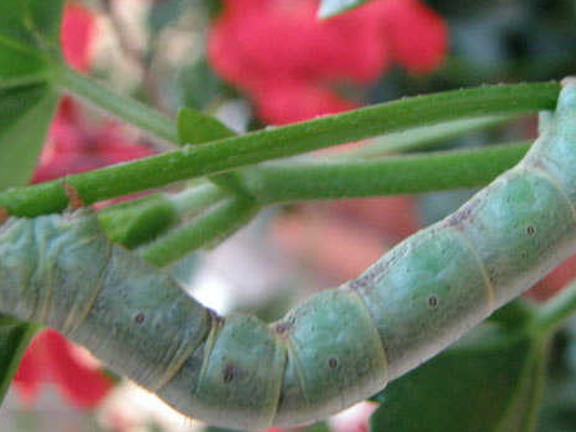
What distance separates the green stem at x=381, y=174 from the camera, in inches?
2.6

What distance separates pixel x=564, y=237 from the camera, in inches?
2.6

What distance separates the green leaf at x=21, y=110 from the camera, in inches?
2.8

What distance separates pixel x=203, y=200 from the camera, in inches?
2.6

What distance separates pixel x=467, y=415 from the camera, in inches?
2.8

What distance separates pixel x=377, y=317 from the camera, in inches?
2.5

